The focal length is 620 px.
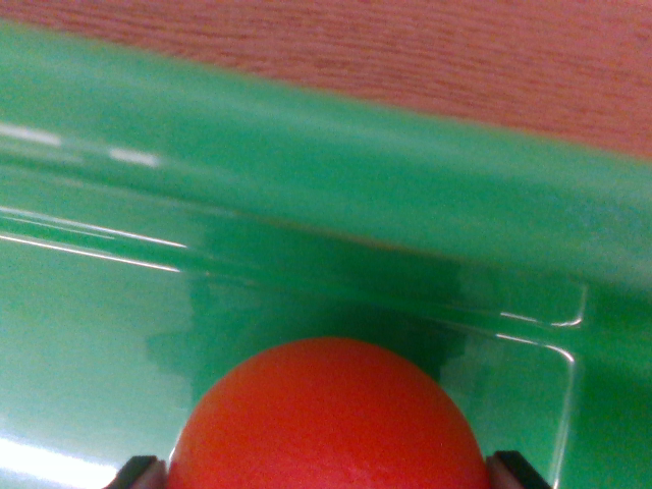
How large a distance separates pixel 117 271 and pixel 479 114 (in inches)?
4.54

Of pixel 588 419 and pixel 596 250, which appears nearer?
pixel 596 250

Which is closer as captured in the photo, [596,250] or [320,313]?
[596,250]

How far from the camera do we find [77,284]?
0.589 feet

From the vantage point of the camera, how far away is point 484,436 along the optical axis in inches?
7.36

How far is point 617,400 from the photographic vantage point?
0.18 m

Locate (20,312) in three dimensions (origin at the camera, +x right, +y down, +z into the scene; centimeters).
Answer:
(-8.8, 1.7, 17.9)

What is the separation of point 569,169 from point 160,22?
6.01 inches

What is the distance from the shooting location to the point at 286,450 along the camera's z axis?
0.12 meters

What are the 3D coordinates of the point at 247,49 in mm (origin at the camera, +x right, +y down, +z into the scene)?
(-24, -59, 182)

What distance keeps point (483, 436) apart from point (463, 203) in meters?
0.15

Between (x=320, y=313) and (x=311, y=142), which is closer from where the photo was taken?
(x=311, y=142)

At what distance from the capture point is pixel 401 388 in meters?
0.13

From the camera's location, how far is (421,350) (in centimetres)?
18.5

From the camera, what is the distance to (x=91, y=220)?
0.17 metres

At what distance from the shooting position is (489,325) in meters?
0.18

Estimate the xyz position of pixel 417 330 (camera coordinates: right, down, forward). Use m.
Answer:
(0.026, 0.023, 0.185)

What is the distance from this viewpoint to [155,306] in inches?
7.12

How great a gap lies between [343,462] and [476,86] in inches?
4.69

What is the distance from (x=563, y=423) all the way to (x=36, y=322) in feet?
0.52

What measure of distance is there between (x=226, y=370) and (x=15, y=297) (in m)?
0.06
